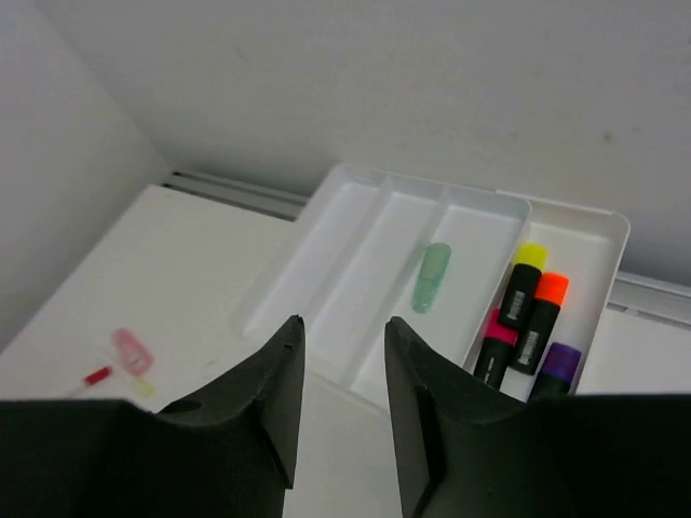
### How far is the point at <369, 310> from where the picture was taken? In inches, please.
~18.8 in

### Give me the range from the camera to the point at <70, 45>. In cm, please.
~66.2 cm

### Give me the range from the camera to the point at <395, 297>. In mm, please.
~472 mm

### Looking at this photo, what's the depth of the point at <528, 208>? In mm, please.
~455 mm

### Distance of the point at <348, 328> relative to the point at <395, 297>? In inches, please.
~2.5 in

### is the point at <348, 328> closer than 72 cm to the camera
yes

